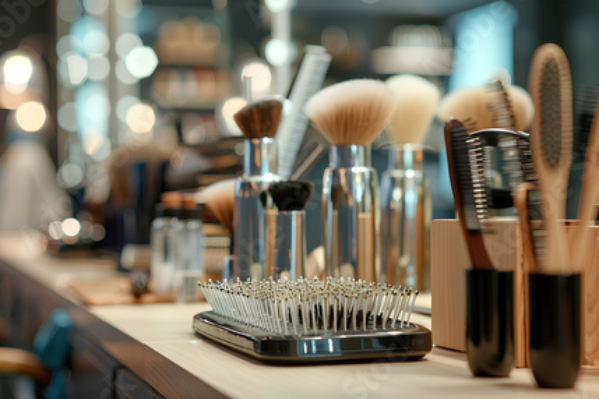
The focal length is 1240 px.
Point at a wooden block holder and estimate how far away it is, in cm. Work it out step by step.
Position in the image: (504, 261)
Endpoints: (430, 269), (598, 303)
Apparent span = sqrt((598 - 430)^2 + (303 - 269)^2) = 171 px
Real span: about 12.6 cm
Depth = focal length * real span / apparent span = 1240 * 12.6 / 171 = 91.4 cm
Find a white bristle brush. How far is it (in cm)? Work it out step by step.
Position in the image: (310, 306)
Endpoints: (207, 297), (411, 309)
Apparent span = sqrt((411 - 207)^2 + (309 - 297)^2) = 204 px
Real span: about 14.5 cm
Depth = focal length * real span / apparent span = 1240 * 14.5 / 204 = 88.1 cm
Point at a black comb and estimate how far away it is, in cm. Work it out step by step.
Position in the image: (468, 187)
Endpoints: (455, 119), (481, 267)
Apparent span = sqrt((481 - 455)^2 + (267 - 119)^2) = 150 px
Real span: about 9.7 cm
Depth = focal length * real span / apparent span = 1240 * 9.7 / 150 = 80.2 cm
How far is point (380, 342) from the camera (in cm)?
84.9
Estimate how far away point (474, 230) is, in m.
0.793
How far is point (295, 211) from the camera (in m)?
1.072
